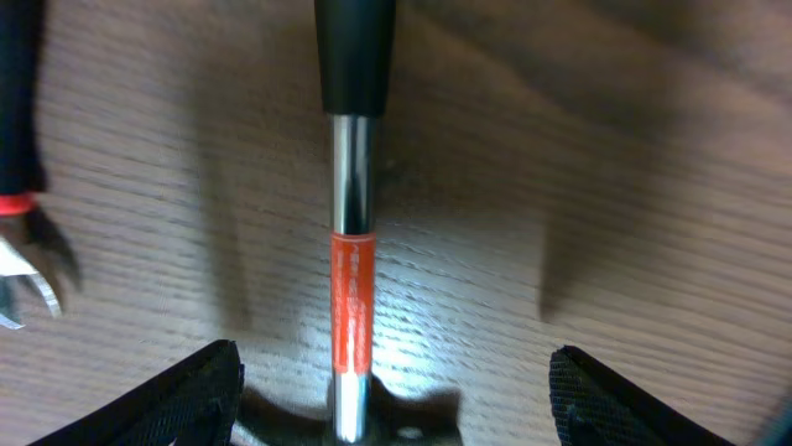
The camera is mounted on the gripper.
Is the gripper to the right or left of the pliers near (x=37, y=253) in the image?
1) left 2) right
2
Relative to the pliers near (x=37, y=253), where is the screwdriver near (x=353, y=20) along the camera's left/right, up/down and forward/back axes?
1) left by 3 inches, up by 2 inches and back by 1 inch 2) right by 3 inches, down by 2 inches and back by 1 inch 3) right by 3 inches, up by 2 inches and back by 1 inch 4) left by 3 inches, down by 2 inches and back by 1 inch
3
